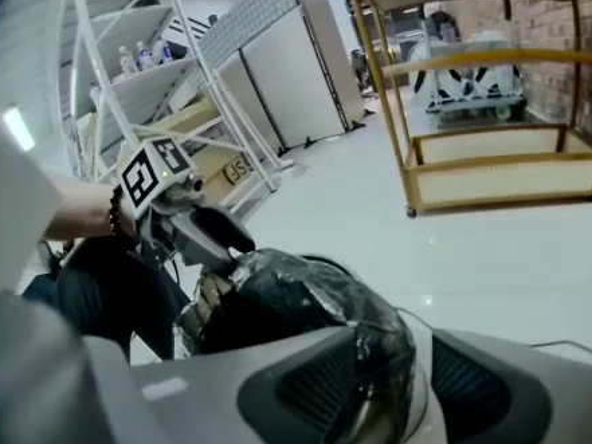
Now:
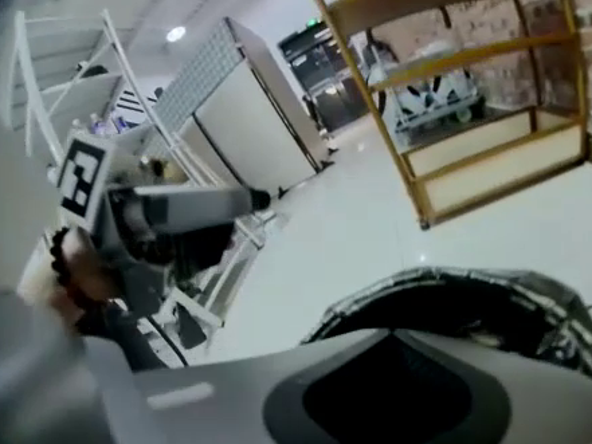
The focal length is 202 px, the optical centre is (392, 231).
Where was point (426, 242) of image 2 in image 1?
[403, 231]
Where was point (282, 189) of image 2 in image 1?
[310, 140]
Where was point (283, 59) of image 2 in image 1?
[345, 9]
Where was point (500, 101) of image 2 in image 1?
[539, 109]
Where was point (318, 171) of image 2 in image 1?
[348, 130]
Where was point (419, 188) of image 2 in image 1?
[411, 177]
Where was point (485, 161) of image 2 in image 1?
[484, 168]
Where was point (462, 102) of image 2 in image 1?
[503, 99]
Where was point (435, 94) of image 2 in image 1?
[477, 84]
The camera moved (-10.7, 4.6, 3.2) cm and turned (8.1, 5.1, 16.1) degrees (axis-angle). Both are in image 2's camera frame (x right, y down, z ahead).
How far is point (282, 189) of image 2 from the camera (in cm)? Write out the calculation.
Same point in image 1: (310, 140)
Lens distortion: too large to triangulate
Estimated depth: about 206.1 cm
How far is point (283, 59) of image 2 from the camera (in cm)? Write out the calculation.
Same point in image 1: (345, 9)
Lens distortion: too large to triangulate
Estimated depth: about 362.1 cm
